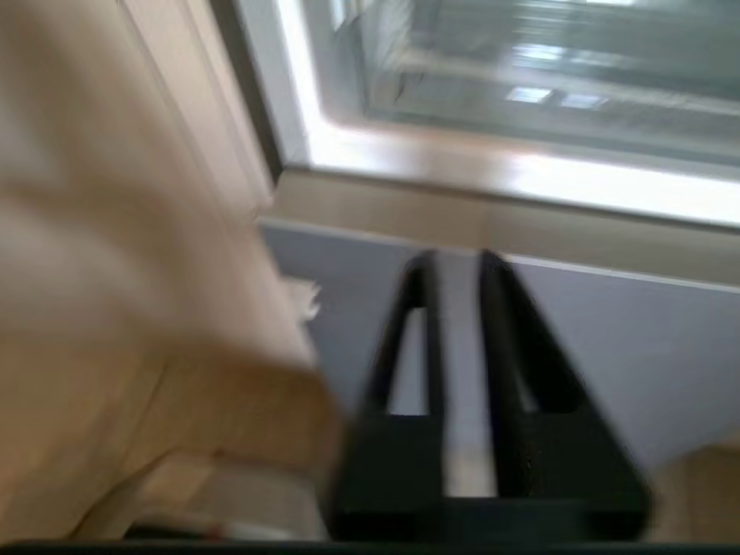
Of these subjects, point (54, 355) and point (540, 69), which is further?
point (54, 355)

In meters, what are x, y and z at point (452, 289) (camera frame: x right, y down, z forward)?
(0.073, 0.010, 0.428)

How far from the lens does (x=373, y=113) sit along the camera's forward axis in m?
0.41

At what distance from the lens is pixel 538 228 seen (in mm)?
407

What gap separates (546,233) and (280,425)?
894 millimetres

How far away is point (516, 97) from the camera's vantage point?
1.278ft

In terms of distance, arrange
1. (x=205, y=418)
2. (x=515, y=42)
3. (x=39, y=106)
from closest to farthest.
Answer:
(x=515, y=42)
(x=39, y=106)
(x=205, y=418)

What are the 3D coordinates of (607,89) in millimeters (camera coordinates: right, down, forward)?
(185, -147, 369)

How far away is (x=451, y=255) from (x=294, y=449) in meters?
0.84

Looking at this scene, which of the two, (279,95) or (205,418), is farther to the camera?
(205,418)

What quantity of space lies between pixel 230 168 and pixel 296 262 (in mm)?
130

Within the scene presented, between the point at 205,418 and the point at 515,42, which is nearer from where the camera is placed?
the point at 515,42

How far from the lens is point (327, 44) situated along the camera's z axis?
36.8cm

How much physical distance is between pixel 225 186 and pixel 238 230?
3.38 inches

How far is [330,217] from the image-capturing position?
1.403 feet

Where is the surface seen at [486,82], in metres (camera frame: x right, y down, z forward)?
(0.094, -0.157, 0.389)

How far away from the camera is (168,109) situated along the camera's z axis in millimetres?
470

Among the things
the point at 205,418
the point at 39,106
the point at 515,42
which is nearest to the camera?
the point at 515,42

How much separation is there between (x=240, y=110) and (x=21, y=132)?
0.26m

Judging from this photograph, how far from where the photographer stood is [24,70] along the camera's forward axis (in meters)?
0.47

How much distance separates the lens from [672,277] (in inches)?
14.76

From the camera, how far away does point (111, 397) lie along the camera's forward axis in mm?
1225

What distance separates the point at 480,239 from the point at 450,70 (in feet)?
0.45
